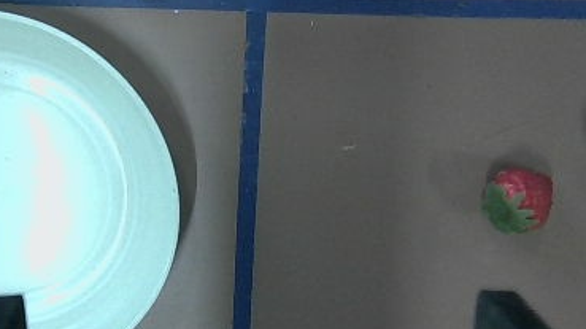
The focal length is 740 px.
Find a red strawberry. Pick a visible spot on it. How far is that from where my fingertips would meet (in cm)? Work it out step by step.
Where the fingertips would meet: pixel (248, 311), depth: about 15.9 cm
Red strawberry: pixel (520, 196), depth: about 36.1 cm
Ahead = object depth - fingertip depth = 36.1 - 15.9 = 20.2 cm
Right of the fingertips: about 14.6 cm
Down from the fingertips: about -0.7 cm
Straight-line distance = sqrt(ahead^2 + right^2 + down^2) = sqrt(20.2^2 + 14.6^2 + (-0.7)^2) = 24.9 cm
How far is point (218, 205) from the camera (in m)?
0.396
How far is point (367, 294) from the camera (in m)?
0.405
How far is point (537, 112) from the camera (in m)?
0.378
